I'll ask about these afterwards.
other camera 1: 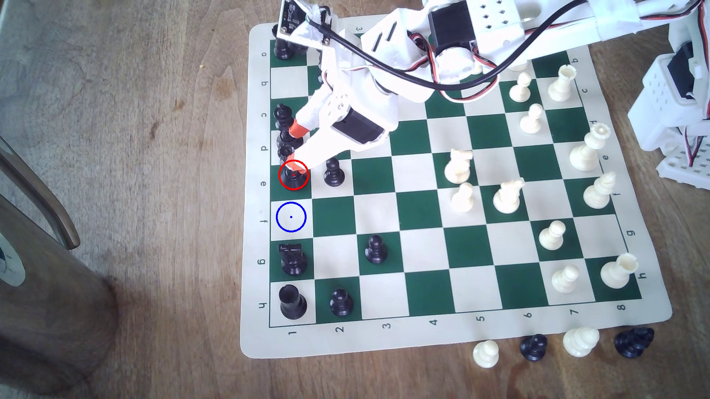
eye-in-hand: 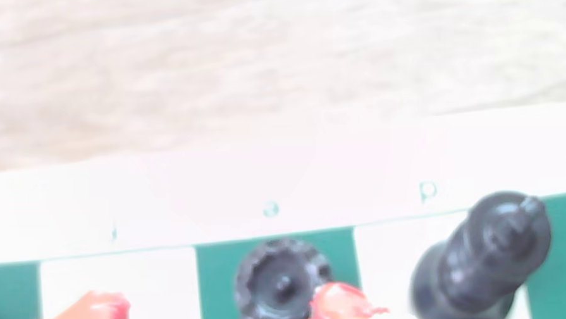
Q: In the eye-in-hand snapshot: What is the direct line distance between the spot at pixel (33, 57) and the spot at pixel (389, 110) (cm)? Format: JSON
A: {"value_cm": 9.5}
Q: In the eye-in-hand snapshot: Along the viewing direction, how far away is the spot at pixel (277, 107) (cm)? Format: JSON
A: {"value_cm": 19.2}
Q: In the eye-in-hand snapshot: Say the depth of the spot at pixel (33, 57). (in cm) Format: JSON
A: {"value_cm": 20.2}
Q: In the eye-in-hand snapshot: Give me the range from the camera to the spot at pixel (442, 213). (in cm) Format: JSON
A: {"value_cm": 18.0}
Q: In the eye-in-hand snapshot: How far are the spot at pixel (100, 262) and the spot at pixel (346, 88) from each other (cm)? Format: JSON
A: {"value_cm": 7.3}
